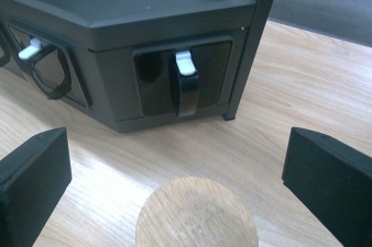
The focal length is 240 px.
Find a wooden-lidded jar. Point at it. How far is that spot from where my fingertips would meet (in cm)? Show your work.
Where the fingertips would meet: pixel (174, 134), depth ≈ 11.2 cm
Wooden-lidded jar: pixel (196, 215), depth ≈ 13.8 cm
Ahead = object depth − fingertip depth = 13.8 − 11.2 = 2.6 cm
Right of the fingertips ≈ 1.5 cm
Down from the fingertips ≈ 4.9 cm
Straight-line distance = √(ahead² + right² + down²) = √(2.6² + 1.5² + 4.9²) = 5.7 cm
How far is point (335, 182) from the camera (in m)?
0.07
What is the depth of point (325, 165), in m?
0.08
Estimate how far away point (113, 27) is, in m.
0.17
